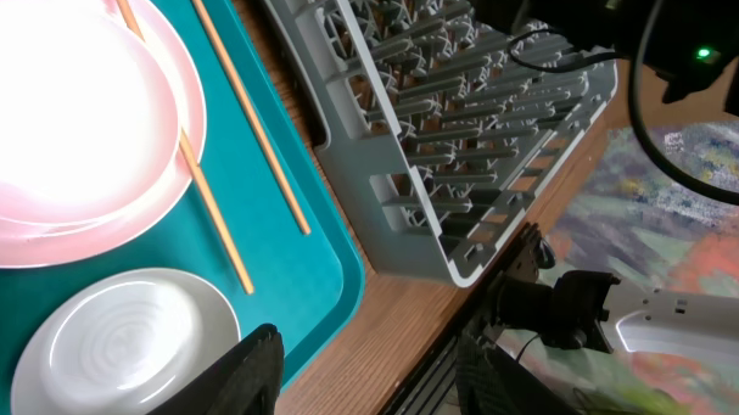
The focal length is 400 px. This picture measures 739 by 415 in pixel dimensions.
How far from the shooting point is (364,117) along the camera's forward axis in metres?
0.315

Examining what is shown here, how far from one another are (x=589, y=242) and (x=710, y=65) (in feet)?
2.914

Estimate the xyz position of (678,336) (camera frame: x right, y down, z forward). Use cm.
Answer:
(29.1, 12.1, 36.8)

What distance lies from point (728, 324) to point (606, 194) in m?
0.632

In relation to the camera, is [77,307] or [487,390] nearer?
[487,390]

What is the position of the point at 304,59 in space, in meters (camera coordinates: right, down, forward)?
(-0.051, -0.117, 0.310)

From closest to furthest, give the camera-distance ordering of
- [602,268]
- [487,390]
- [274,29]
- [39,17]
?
[487,390]
[39,17]
[274,29]
[602,268]

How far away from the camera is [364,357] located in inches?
16.26

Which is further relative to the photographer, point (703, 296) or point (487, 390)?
point (703, 296)

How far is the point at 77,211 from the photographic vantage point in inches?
8.84

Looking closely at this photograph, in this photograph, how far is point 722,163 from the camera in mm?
756

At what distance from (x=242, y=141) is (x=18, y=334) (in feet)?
0.614

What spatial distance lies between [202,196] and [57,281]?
100 millimetres

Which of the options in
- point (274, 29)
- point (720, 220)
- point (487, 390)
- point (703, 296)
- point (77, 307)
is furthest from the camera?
point (720, 220)

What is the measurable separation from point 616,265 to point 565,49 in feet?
2.124

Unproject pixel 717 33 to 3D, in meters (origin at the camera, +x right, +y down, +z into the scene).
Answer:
(0.178, -0.089, 0.198)

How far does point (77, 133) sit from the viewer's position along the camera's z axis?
244mm

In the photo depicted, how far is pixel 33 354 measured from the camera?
21.7cm

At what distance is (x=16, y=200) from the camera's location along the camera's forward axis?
0.213 meters

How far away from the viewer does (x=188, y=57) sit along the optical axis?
0.879 feet

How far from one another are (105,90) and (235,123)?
3.54 inches

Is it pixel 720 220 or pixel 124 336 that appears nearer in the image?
pixel 124 336

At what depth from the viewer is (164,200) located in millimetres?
265
